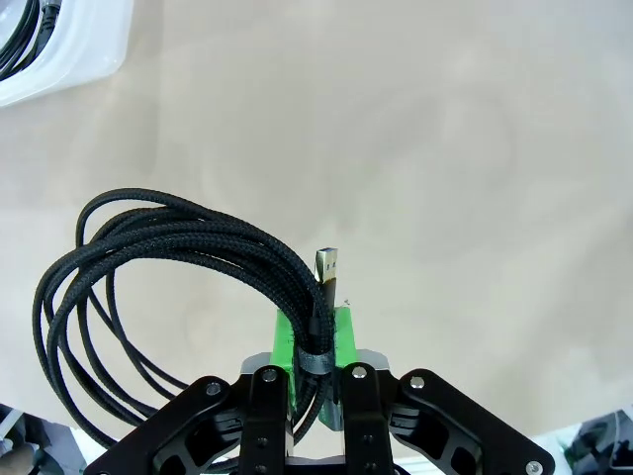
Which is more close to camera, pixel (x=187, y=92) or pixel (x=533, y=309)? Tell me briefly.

Pixel (x=187, y=92) is nearer the lens.

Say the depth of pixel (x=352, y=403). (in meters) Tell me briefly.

Looks like 0.09 m.

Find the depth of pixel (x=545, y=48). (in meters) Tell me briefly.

The camera is 0.25 m from pixel (x=545, y=48).

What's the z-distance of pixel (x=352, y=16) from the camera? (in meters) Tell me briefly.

Somewhere near 0.24 m.

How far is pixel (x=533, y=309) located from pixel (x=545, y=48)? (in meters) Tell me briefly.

Straight line: 0.25 m.

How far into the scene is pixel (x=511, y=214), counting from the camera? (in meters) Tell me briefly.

Somewhere near 0.29 m.

